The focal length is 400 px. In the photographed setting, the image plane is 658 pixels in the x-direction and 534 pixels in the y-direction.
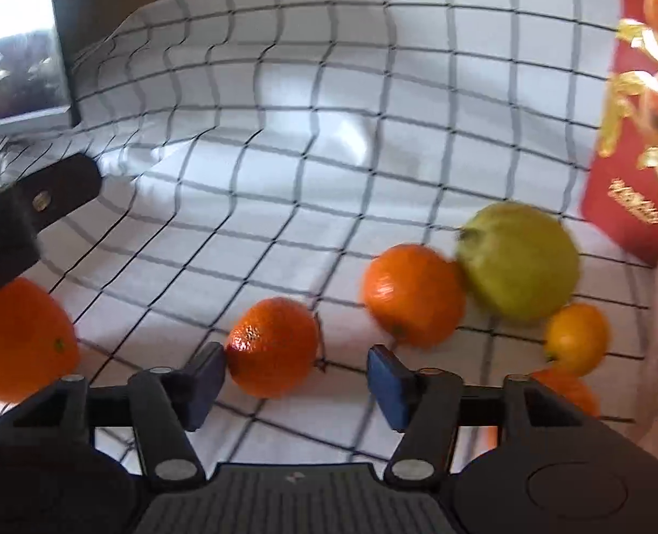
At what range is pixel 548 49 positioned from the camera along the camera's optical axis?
0.227 meters

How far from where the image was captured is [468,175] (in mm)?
254

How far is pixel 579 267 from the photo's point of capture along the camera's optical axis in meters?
0.168

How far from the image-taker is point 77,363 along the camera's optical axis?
0.184 metres

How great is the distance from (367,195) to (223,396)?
0.159 m

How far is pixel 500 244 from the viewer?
162mm

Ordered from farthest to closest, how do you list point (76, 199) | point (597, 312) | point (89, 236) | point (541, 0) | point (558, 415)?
point (89, 236)
point (541, 0)
point (597, 312)
point (76, 199)
point (558, 415)

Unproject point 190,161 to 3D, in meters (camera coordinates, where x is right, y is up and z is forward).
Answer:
(-0.107, 0.082, 0.293)

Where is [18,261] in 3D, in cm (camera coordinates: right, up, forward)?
(-6.7, 0.1, 6.9)

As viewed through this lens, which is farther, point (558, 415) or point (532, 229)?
point (532, 229)

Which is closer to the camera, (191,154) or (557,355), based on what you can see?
(557,355)

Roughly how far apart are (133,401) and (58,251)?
25.9cm

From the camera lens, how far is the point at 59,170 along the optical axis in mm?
100

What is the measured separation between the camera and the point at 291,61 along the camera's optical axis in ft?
0.881

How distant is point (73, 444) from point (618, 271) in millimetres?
281

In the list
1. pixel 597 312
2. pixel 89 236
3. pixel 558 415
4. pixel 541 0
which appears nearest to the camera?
pixel 558 415

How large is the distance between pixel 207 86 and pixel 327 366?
244 millimetres

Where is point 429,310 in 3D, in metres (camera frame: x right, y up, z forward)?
(0.043, -0.019, 0.167)

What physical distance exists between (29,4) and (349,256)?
0.315 m

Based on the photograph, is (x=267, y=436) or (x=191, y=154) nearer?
(x=267, y=436)

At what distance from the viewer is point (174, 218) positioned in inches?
11.83

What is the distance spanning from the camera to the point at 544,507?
0.149 feet

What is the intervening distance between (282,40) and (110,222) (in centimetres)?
21.0
